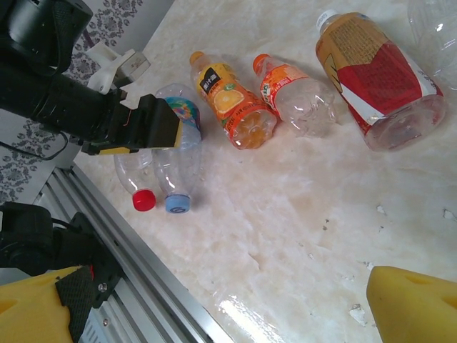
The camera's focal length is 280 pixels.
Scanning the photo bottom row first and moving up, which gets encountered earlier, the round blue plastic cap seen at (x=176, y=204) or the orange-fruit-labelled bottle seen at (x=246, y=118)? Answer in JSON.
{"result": "the round blue plastic cap"}
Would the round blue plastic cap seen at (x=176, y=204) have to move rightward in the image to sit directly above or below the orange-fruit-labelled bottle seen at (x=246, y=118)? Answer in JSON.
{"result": "yes"}
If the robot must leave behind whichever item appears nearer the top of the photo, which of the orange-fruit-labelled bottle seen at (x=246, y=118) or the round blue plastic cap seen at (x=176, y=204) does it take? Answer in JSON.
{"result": "the round blue plastic cap"}
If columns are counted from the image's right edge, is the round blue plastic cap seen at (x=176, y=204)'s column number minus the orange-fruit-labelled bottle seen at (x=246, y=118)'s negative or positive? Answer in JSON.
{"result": "positive"}
